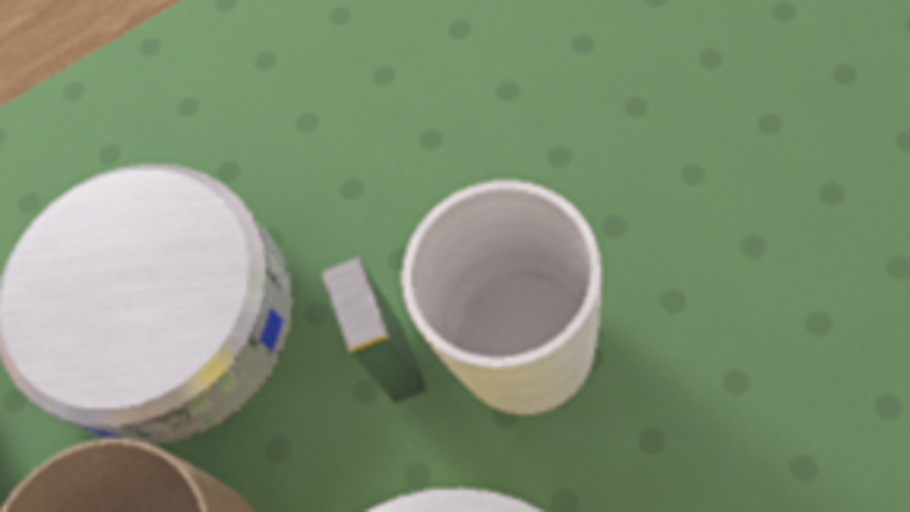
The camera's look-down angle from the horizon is 66°.
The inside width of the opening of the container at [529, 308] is 1.9 in.
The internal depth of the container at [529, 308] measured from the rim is 2.3 in.
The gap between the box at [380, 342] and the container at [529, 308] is 0.3 in.
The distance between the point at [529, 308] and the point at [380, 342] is 2.5 in.
